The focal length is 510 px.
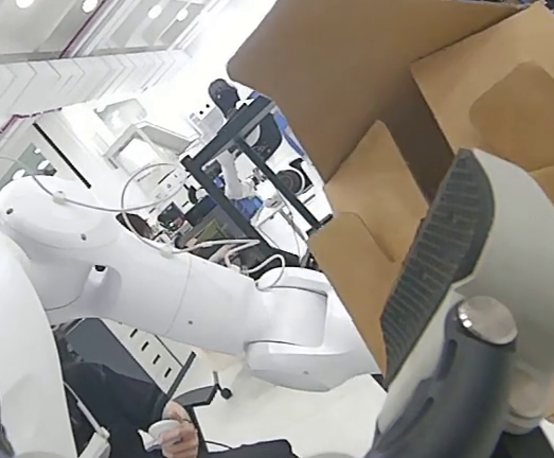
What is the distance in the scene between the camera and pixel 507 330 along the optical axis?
81 millimetres

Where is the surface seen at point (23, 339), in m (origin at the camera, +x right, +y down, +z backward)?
(-0.156, 0.072, -0.315)

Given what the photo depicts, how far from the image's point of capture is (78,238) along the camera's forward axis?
0.47 meters

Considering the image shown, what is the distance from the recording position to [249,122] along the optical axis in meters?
0.97

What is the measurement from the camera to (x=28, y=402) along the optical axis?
307mm

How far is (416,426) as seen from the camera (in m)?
0.07

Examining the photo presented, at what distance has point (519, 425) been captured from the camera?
0.291 ft

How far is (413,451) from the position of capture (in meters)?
0.07

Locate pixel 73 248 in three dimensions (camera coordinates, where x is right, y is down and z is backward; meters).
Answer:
(-0.188, 0.026, -0.464)

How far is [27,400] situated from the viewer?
30.7 centimetres

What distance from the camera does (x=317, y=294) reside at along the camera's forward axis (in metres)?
0.50

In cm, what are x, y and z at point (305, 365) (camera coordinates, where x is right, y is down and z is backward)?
(2.0, 12.4, -49.2)
